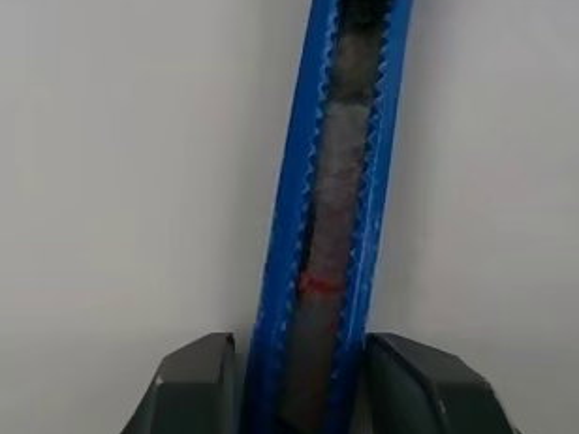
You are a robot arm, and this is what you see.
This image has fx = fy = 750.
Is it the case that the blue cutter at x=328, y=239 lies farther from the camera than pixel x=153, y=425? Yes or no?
yes
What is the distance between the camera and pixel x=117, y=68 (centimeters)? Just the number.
11.1
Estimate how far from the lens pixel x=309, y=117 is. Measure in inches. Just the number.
4.0
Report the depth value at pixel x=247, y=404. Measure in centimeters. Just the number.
9.5
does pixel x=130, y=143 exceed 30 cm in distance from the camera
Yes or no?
no
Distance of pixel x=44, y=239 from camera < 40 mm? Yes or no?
no
